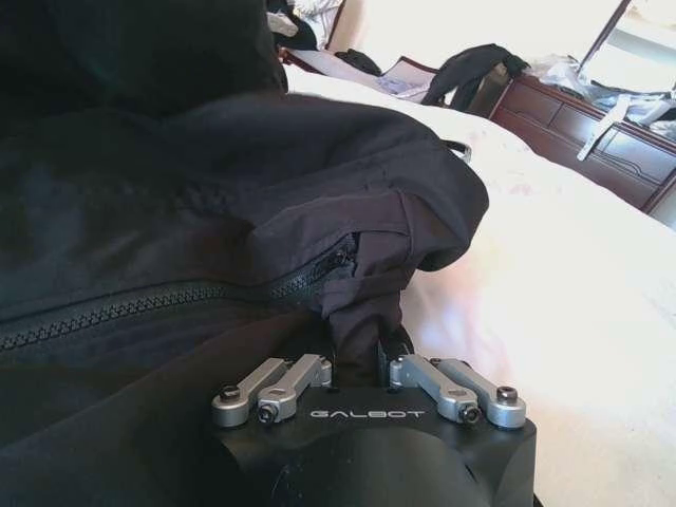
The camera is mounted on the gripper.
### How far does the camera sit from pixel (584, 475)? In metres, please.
Maybe 0.20 metres.

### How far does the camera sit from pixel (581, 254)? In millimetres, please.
About 497 millimetres.

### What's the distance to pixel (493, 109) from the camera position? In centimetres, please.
About 287 centimetres.

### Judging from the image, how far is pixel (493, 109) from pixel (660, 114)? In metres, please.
Approximately 0.94 metres.

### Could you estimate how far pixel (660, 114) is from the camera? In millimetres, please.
Looks like 2349 millimetres.

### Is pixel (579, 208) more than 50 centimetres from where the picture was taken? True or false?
True

